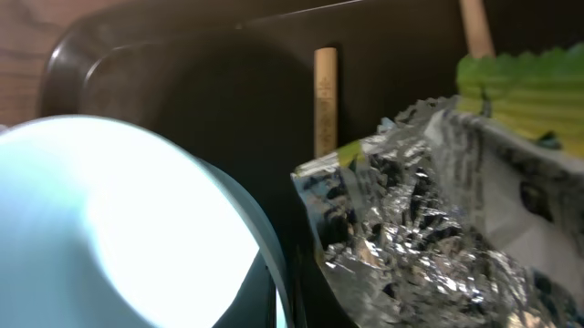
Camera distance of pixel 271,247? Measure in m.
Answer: 0.088 m.
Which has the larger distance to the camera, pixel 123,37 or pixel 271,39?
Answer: Pixel 123,37.
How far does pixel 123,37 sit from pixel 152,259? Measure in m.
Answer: 0.115 m.
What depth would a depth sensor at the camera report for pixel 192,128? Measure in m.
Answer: 0.136 m.
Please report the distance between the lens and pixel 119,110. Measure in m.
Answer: 0.156 m.
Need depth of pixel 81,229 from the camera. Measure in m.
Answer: 0.129 m.
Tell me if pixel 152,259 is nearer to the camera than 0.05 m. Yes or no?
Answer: No.
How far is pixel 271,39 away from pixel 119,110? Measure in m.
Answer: 0.094 m.
